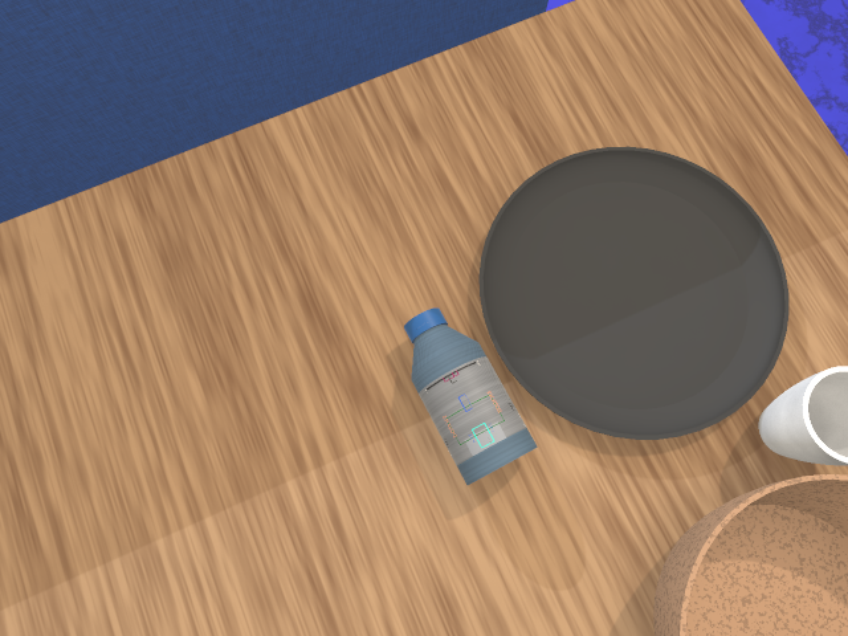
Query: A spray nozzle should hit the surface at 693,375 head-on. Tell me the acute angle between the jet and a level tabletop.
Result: 90°.
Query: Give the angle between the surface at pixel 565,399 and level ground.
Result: 23°.
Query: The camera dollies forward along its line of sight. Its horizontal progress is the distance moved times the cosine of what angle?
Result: 74°.
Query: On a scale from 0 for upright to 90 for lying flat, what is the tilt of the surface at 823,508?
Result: 12°.
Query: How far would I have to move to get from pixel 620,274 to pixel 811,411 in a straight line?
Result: 17 centimetres.
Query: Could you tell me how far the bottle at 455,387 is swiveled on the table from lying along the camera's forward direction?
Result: 26°.
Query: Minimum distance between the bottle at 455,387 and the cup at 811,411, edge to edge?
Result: 16 centimetres.
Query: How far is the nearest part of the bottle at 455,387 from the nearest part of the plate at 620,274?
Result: 1 centimetre.
